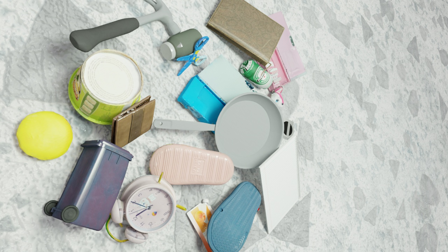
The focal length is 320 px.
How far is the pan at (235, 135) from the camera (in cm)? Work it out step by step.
Edge pixels: (156, 128), (265, 95)
Actual span ≈ 28.7 cm
Apparent span = sqrt((265 - 156)^2 + (128 - 95)^2) = 114 px
Distance = focal length * actual span / apparent span = 320 * 28.7 / 114 = 80.6 cm
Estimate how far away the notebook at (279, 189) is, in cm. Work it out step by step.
Edge pixels: (296, 134), (268, 233)
Actual span ≈ 29.3 cm
Apparent span = sqrt((296 - 268)^2 + (233 - 134)^2) = 103 px
Distance = focal length * actual span / apparent span = 320 * 29.3 / 103 = 91.0 cm
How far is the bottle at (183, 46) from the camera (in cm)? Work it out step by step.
Edge pixels: (159, 51), (202, 36)
Actual span ≈ 11.5 cm
Apparent span = sqrt((202 - 159)^2 + (51 - 36)^2) = 46 px
Distance = focal length * actual span / apparent span = 320 * 11.5 / 46 = 80.0 cm
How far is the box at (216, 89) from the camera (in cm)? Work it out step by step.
Edge pixels: (189, 110), (237, 70)
Actual span ≈ 17.1 cm
Apparent span = sqrt((237 - 189)^2 + (110 - 70)^2) = 62 px
Distance = focal length * actual span / apparent span = 320 * 17.1 / 62 = 88.3 cm
